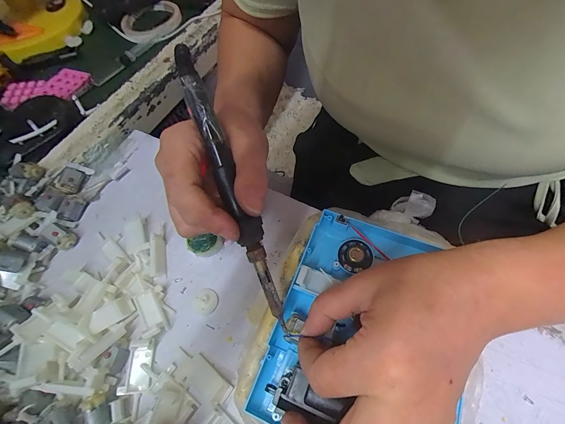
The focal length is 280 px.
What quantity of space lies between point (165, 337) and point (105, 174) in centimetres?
20.9

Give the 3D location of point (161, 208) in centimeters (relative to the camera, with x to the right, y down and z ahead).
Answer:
(-13.7, -0.3, 32.2)

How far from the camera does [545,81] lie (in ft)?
0.519

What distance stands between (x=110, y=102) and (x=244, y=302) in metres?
0.327

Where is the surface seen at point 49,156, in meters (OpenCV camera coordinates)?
(-0.277, -0.066, 0.347)

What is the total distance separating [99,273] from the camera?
288mm

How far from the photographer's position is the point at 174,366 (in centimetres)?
24.1

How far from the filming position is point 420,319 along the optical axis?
0.135m

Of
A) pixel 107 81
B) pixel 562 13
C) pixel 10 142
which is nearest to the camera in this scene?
pixel 562 13

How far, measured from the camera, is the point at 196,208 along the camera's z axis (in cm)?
16.6

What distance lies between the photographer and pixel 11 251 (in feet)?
0.886

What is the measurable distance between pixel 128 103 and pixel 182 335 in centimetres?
30.6

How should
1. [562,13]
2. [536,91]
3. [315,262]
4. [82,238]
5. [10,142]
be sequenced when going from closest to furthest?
[562,13] → [536,91] → [315,262] → [82,238] → [10,142]

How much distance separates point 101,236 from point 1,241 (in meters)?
0.082

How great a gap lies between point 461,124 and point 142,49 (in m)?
0.469

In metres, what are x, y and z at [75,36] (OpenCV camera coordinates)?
(-0.332, -0.283, 0.472)

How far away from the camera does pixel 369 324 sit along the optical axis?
14.1cm

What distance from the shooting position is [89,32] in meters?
0.485

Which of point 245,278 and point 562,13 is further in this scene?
point 245,278

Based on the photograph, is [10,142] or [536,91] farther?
[10,142]

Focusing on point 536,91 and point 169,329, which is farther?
point 169,329

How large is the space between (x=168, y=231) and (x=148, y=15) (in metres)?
0.415

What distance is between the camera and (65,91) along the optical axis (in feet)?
1.342
